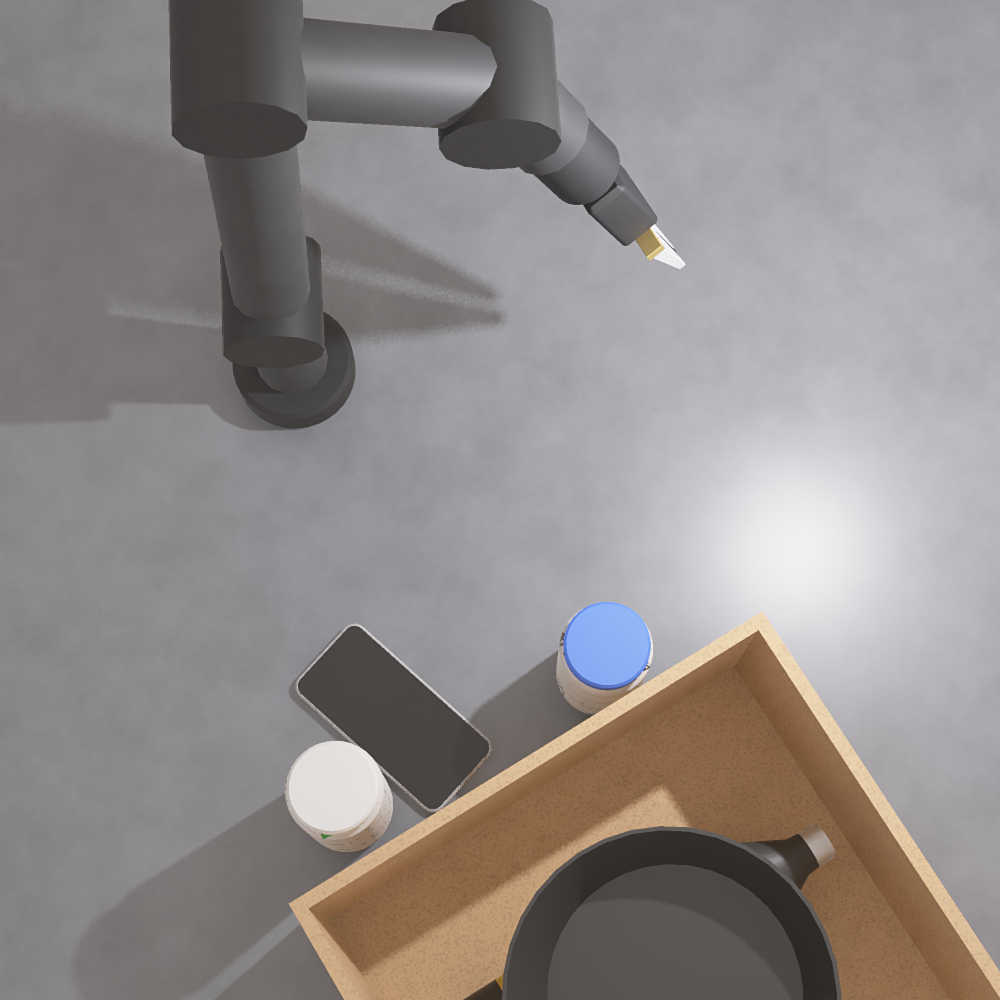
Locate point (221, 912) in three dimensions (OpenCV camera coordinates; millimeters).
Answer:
(-219, 325, 1594)

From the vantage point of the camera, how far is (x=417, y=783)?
161.0 centimetres

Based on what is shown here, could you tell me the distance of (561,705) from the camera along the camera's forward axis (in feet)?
5.356

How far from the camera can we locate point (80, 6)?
1.784 meters

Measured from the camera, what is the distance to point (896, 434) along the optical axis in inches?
66.36

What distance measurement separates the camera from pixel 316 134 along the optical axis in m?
1.753

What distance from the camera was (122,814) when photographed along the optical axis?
1.613 metres

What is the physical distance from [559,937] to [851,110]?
2.486ft

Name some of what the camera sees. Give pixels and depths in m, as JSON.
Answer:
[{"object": "jar", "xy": [339, 796], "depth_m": 1.467}]

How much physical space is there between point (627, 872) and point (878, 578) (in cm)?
34.4

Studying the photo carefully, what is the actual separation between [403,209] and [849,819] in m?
0.633

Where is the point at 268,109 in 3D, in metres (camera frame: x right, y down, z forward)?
(-0.127, -0.214, 1.110)

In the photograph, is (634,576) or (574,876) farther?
(634,576)

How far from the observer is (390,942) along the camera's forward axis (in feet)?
5.201

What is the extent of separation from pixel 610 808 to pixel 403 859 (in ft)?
0.630

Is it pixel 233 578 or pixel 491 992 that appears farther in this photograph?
pixel 233 578

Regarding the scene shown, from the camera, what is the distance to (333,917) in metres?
1.590
